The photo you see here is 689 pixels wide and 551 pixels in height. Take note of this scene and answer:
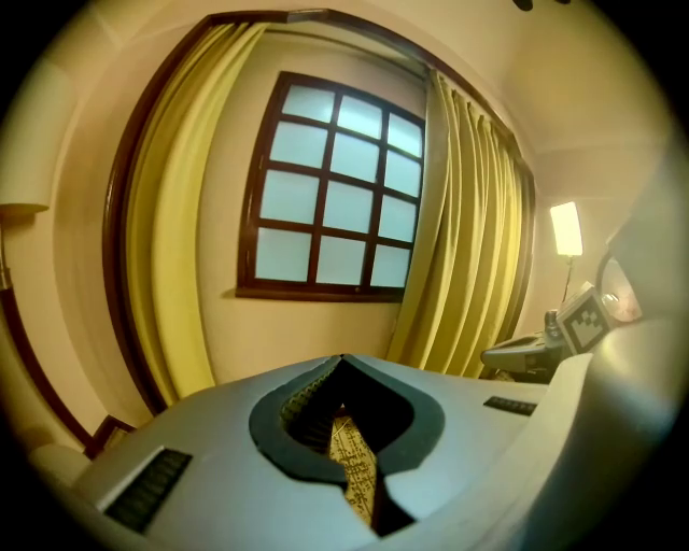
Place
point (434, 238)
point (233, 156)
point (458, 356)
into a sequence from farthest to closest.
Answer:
1. point (458, 356)
2. point (434, 238)
3. point (233, 156)

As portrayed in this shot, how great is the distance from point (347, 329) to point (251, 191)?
77.1 centimetres

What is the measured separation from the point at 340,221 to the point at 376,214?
0.591 ft

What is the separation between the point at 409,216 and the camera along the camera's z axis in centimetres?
80.5

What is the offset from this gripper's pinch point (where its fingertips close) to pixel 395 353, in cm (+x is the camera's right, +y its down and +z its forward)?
(27.8, 39.5, 70.1)

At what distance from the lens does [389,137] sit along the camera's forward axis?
26.68 inches

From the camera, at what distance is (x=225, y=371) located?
25.33 inches

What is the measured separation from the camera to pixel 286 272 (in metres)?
0.679

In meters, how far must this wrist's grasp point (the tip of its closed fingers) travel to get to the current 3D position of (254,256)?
0.640

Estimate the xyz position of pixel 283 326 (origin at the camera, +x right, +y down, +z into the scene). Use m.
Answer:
(-0.272, 0.252, 0.698)

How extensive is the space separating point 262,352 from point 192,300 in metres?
0.399

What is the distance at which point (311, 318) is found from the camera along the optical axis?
2.401ft

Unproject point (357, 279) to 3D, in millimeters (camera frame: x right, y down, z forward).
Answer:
(72, 37, 787)

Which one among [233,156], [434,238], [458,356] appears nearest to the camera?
[233,156]

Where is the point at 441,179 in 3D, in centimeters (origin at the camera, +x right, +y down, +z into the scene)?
(46.5, -43.7, 63.7)

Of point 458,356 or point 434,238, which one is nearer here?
point 434,238

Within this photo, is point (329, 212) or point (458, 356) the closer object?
point (329, 212)

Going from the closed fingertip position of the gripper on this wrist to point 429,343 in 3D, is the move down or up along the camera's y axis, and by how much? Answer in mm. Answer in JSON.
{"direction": "down", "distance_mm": 325}

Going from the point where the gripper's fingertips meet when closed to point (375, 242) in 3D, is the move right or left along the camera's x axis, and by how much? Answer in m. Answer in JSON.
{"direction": "right", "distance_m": 0.147}

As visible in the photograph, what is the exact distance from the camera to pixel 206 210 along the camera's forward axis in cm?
50.6

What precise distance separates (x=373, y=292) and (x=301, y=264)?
0.383 meters

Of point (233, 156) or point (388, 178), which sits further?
point (388, 178)

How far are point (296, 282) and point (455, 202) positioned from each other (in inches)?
34.63

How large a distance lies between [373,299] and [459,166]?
0.852 m

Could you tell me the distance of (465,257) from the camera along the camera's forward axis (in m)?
0.789

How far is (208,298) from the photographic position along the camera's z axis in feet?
1.877

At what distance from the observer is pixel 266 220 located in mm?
607
